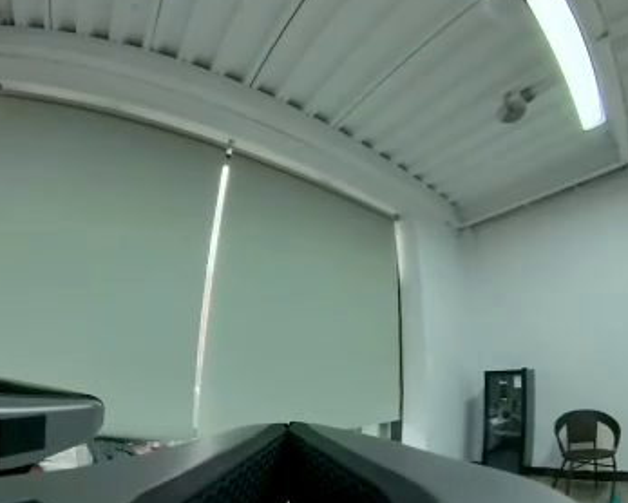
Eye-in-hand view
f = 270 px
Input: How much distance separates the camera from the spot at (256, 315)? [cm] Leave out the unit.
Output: 159
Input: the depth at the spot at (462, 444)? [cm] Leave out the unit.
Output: 214
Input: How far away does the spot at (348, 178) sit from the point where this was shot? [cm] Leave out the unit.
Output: 231
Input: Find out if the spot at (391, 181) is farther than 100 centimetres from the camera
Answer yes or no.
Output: yes
